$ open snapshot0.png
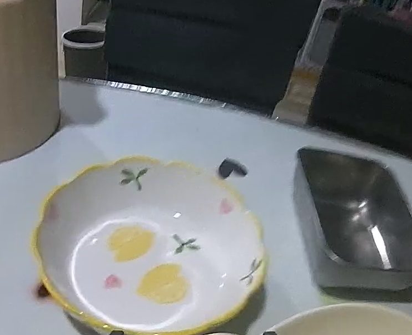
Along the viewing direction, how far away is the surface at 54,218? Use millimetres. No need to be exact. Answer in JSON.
{"result_mm": 266}

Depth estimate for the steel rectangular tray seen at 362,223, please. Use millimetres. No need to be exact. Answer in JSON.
{"result_mm": 379}

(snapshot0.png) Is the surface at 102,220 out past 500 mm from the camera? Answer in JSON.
{"result": false}

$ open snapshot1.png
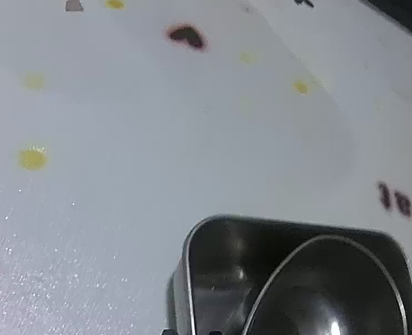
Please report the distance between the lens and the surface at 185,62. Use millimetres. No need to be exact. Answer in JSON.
{"result_mm": 298}

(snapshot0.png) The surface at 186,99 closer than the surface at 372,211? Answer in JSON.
{"result": false}

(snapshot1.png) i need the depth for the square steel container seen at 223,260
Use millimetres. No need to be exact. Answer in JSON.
{"result_mm": 194}

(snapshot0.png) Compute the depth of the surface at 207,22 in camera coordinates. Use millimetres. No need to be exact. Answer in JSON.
{"result_mm": 776}

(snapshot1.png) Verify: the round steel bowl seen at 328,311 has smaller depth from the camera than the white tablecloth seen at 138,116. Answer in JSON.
{"result": true}

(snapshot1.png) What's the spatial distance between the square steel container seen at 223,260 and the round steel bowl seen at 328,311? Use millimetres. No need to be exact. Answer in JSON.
{"result_mm": 63}

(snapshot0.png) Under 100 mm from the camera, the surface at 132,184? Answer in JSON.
{"result": false}

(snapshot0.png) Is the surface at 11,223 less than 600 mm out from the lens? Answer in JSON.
{"result": true}

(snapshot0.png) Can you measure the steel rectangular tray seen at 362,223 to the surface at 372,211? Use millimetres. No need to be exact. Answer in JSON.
{"result_mm": 16}

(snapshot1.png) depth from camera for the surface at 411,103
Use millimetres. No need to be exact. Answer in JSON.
{"result_mm": 427}

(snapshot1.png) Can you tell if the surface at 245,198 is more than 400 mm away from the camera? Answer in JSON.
{"result": false}

